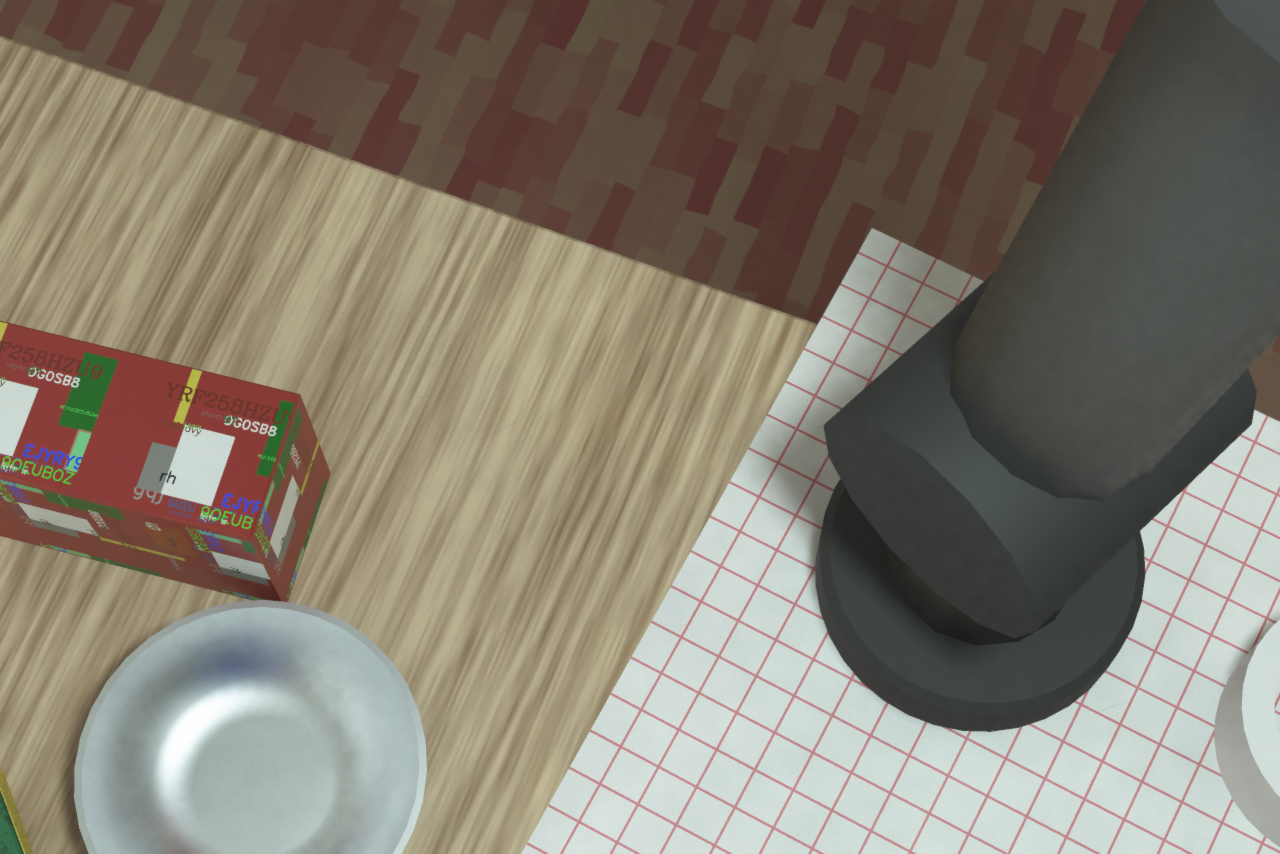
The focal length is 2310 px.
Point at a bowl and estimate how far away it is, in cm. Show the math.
Pixel: (252, 741)
Endpoints: (84, 727), (421, 727)
Size in pixels = 421 - 84 = 337 px
True size: about 13.4 cm
Depth = focal length * true size / size in pixels = 2310 * 13.4 / 337 = 91.9 cm
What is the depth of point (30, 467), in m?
0.893
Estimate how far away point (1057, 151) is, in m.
1.952
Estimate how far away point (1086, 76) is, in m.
1.978
